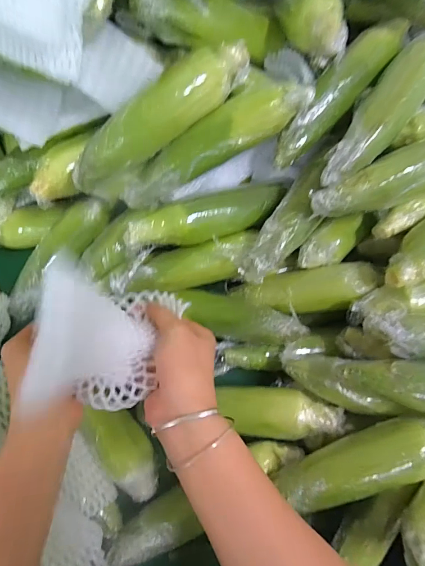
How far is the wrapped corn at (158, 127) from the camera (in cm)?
40.0
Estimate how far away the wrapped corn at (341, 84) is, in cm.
43.2
